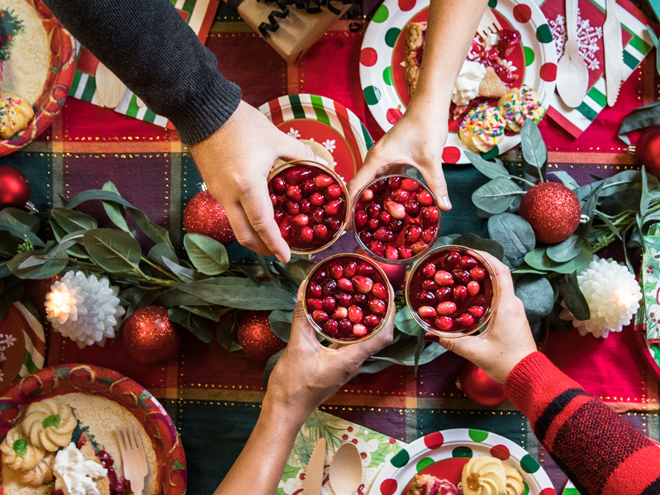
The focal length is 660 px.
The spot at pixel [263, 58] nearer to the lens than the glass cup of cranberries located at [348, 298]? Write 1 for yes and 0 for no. 0
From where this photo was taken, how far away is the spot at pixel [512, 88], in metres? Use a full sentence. By my estimate, the spot at pixel [512, 88] is 0.677 meters from the camera.
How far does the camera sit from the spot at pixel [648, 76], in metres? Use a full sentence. From where the picture was taken, the spot at pixel [648, 76] is about 0.688 meters away.
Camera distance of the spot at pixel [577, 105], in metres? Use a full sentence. The depth of the spot at pixel [577, 105] is 0.679 meters.
